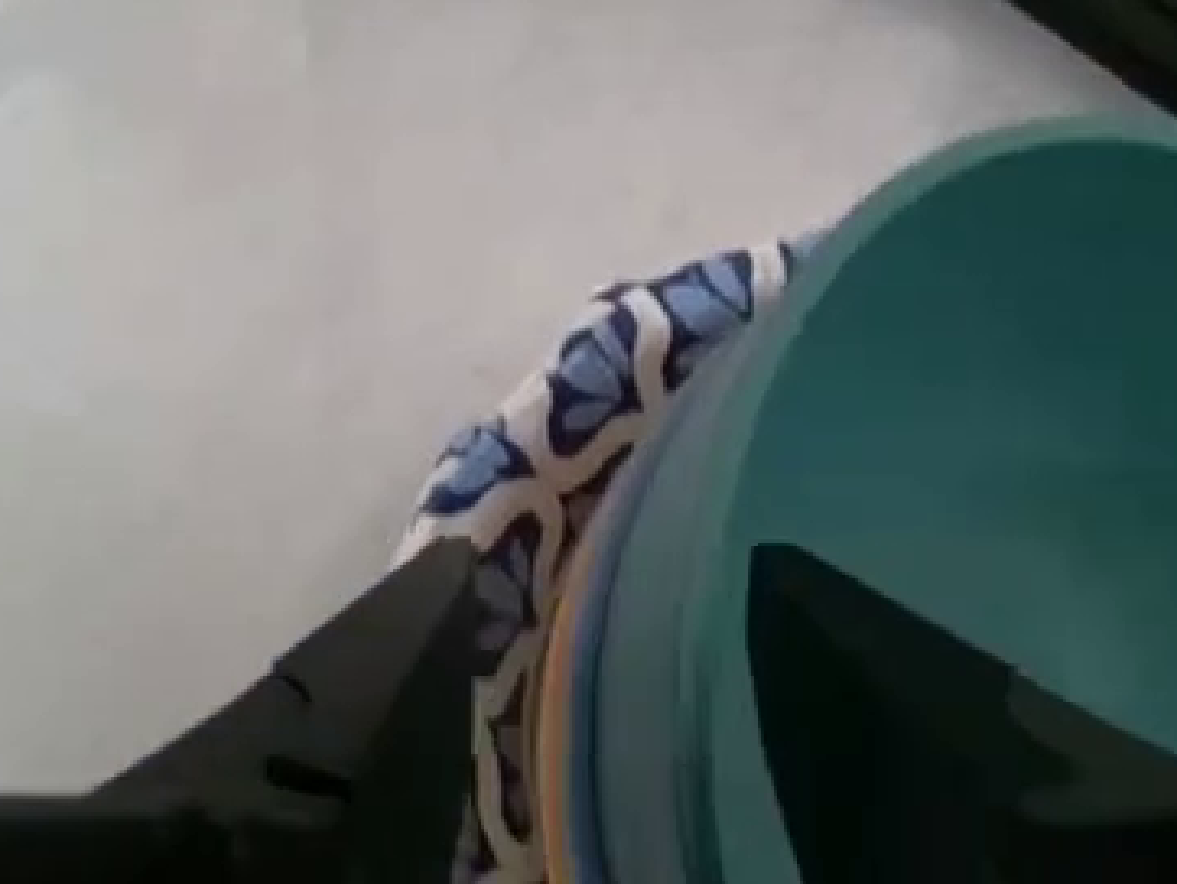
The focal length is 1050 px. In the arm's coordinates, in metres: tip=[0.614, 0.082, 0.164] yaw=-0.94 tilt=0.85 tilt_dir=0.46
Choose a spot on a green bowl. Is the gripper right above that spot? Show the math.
Green bowl: pixel (1107, 401)
Going straight down, the gripper lands at: (612, 588)
Offset right in the image ~ 0.081 m
Offset up in the image ~ 0.038 m
Image right, in the arm's axes = (cos(yaw), sin(yaw)) = (cos(-0.94), sin(-0.94)) = (0.590, -0.808)
Image up, in the arm's axes = (-sin(yaw), cos(yaw)) = (0.808, 0.590)
Move = offset right * image right + offset up * image up = 0.081 * (0.590, -0.808) + 0.038 * (0.808, 0.590) = (0.078, -0.043) m
Goal = tip + move = (0.614, 0.082) + (0.078, -0.043) = (0.692, 0.039) m
Length of the move = sqrt(0.078**2 + (-0.043)**2) = 0.089 m
Lined up (within 0.02 m)? 0.089 >= 0.02, so no
